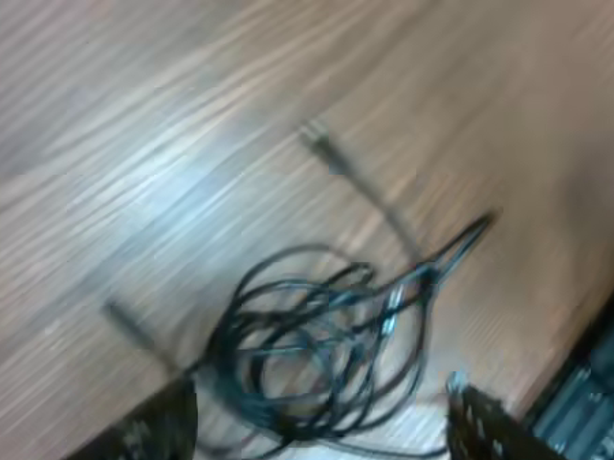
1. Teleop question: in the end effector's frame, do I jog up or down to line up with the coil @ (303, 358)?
down
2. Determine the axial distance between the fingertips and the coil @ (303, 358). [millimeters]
166
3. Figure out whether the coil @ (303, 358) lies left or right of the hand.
left
